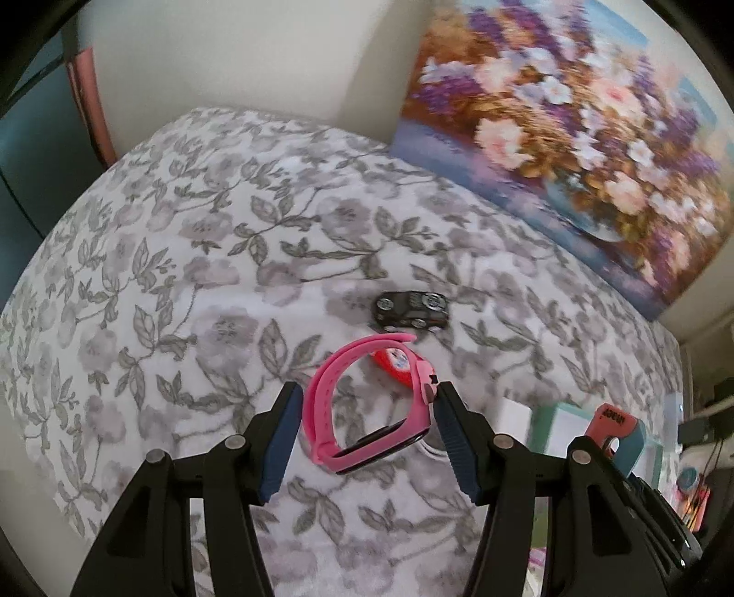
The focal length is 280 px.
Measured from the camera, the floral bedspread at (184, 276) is 0.252 metres away.
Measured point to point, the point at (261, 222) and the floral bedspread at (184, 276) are 0.108 metres apart.
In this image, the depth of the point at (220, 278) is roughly 0.257 metres.
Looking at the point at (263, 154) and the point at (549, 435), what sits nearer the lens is the point at (549, 435).
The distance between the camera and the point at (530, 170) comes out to 0.308 metres.
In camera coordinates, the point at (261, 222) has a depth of 0.296 metres.
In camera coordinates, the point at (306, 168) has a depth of 0.348 metres.
